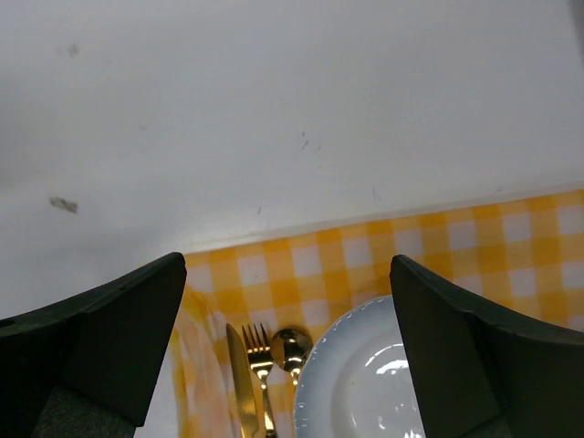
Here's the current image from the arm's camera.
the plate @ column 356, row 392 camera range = 0.33 metres.
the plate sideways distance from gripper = Right: 0.06 metres.
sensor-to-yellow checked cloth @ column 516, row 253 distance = 0.33 metres.
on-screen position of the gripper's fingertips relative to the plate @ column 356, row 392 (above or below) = Above.
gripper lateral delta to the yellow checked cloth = Right: 0.21 metres.
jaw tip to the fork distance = 0.22 metres.
